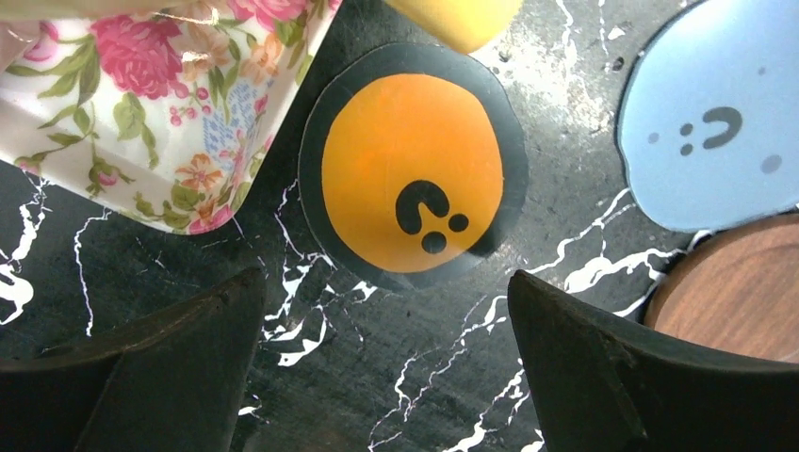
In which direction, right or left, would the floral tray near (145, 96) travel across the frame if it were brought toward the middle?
right
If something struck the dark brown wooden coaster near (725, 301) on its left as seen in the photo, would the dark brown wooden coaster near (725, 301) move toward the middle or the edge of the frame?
the edge
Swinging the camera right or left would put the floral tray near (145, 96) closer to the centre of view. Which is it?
left
